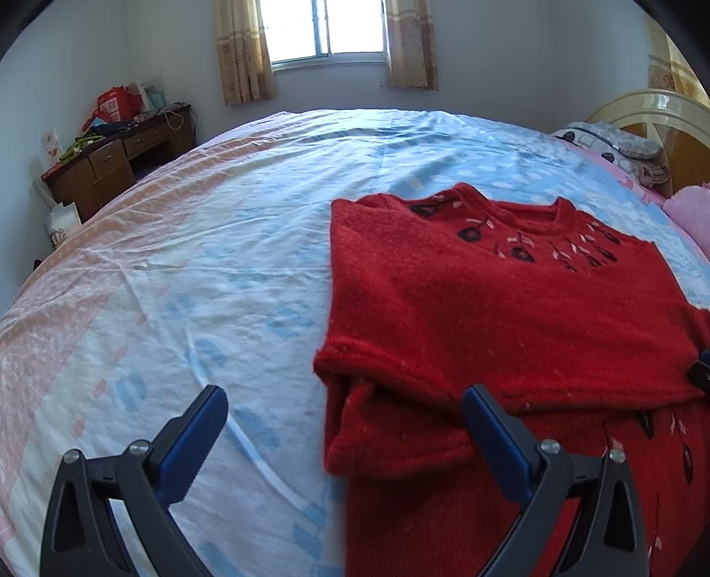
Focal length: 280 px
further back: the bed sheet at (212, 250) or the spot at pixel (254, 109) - The spot at pixel (254, 109).
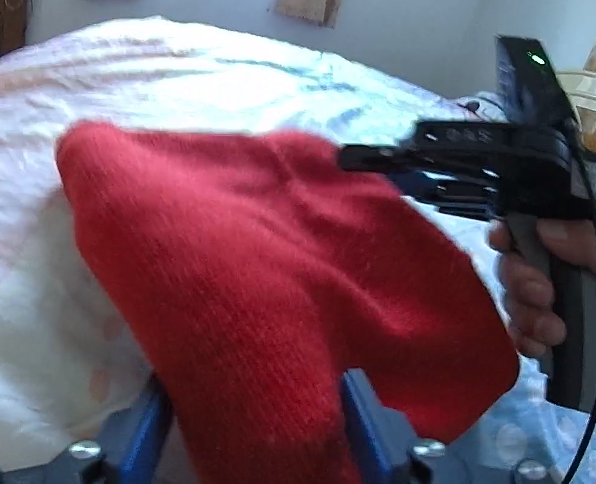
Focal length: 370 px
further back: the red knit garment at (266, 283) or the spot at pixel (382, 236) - The spot at pixel (382, 236).
